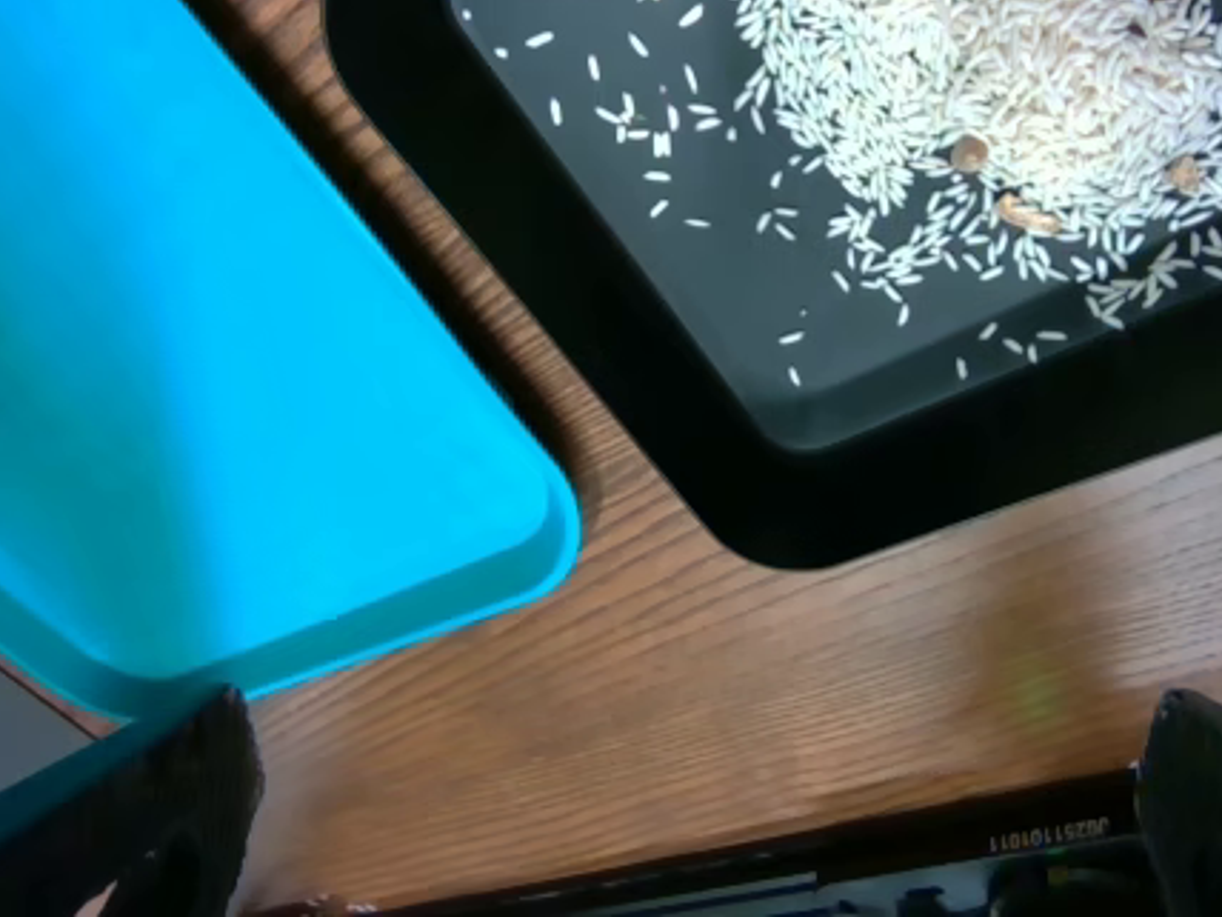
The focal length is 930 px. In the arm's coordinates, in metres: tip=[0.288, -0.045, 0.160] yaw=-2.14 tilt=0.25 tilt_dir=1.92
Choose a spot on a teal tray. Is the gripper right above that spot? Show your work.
Teal tray: pixel (152, 429)
Where the gripper would land: (802, 153)
Gap right in the picture ≈ -0.221 m
Gap up in the picture ≈ -0.117 m
Picture right, in the arm's axes = (cos(yaw), sin(yaw)) = (cos(-2.14), sin(-2.14)) = (-0.539, -0.842)
Picture up, in the arm's axes = (-sin(yaw), cos(yaw)) = (0.842, -0.539)
Move = gap right × picture right + gap up × picture up = -0.221 × (-0.539, -0.842) + (-0.117) × (0.842, -0.539) = (0.021, 0.249) m
New position = tip + move = (0.288, -0.045) + (0.021, 0.249) = (0.309, 0.204) m
Length of the move = √(0.021² + 0.249²) = 0.250 m
Lined up (within 0.02 m)? 0.250 ≥ 0.02, so no
